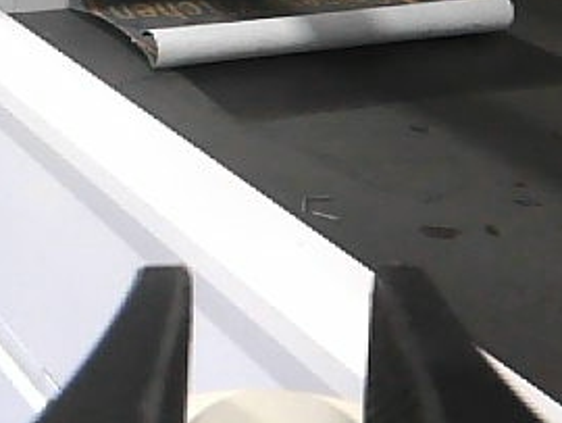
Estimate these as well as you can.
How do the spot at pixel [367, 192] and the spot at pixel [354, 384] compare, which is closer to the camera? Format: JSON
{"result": "spot at pixel [354, 384]"}
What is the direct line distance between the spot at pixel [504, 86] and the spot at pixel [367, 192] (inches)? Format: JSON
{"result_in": 11.5}
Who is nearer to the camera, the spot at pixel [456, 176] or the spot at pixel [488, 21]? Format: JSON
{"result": "spot at pixel [456, 176]"}
